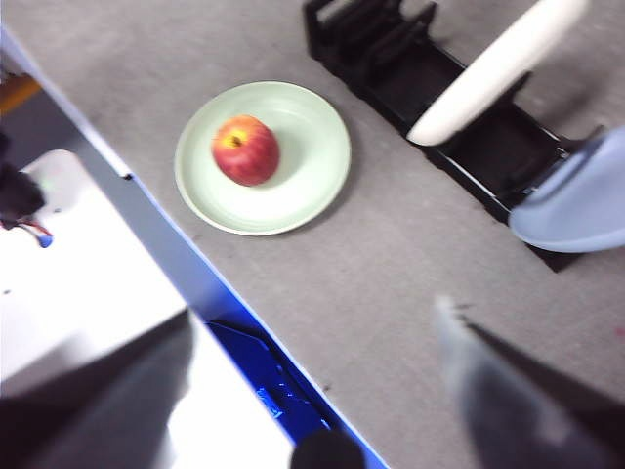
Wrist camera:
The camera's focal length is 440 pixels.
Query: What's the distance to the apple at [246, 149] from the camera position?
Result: That's 0.460 meters.
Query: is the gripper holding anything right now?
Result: no, it looks empty
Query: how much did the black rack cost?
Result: can't tell from the photo
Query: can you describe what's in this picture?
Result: a red and yellow apple sits on a pale green plate on a grey surface, next to a black rack holding a white dish and a blue dish, with blurry gripper fingers at the bottom.
